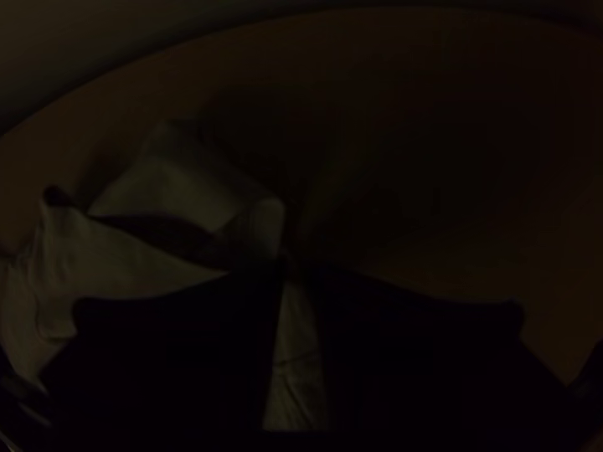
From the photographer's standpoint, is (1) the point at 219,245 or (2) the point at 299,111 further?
(2) the point at 299,111

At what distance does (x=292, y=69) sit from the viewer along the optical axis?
0.115 metres

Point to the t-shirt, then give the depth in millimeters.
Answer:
[190, 187], 90 millimeters

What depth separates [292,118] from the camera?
4.54 inches

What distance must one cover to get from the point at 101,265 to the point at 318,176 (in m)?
0.096

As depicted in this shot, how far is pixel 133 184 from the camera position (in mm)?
91

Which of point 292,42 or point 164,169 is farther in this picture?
point 292,42

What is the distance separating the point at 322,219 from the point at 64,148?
17.3 cm

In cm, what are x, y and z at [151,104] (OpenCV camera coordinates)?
(-7.9, -6.2, 12.6)

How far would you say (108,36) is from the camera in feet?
0.428

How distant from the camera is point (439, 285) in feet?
0.352

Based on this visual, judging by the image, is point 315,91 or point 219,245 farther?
point 315,91

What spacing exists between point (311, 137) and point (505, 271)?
10.4 centimetres

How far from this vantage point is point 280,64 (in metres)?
0.116

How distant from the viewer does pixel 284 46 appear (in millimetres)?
115

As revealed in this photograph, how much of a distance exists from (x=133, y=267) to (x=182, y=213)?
0.095 feet

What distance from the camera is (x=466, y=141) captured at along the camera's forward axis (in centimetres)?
10.4

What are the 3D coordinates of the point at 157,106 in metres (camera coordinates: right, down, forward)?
(-0.075, -0.060, 0.126)
